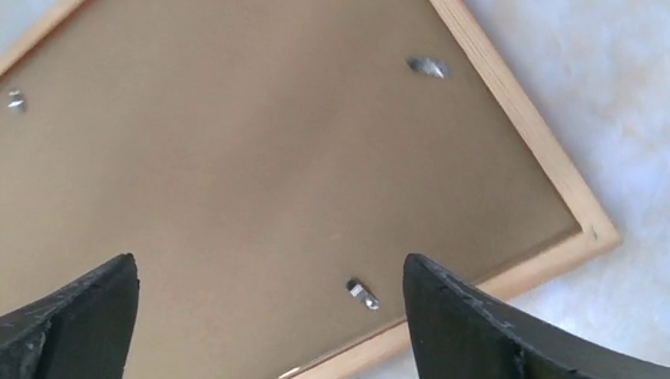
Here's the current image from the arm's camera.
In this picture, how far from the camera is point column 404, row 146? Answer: 31.2cm
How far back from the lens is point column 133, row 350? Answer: 35.6cm
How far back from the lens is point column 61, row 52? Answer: 38.5cm
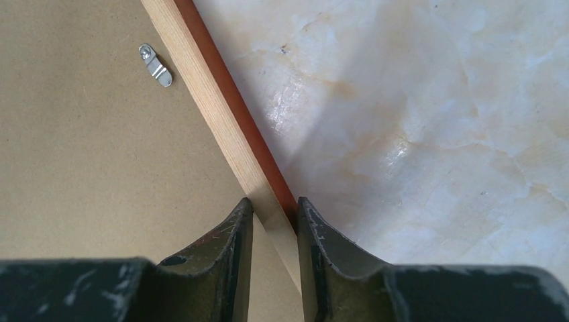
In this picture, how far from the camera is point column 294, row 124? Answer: 14.3cm
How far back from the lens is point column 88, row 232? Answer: 19.0cm
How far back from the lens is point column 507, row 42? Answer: 11.2cm
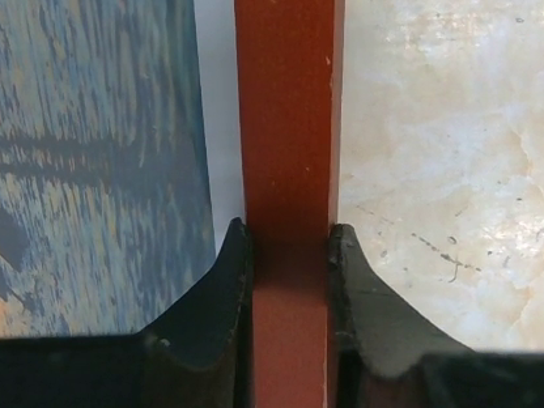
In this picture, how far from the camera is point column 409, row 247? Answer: 22.4cm
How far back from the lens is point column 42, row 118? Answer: 21.1cm
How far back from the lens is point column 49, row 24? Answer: 19.5cm
